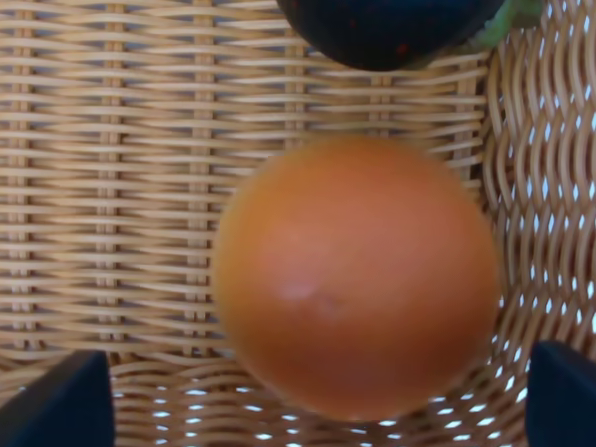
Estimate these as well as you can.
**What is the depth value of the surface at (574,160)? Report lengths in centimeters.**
15.2 cm

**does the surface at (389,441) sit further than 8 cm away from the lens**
yep

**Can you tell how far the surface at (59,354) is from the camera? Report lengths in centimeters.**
17.0 cm

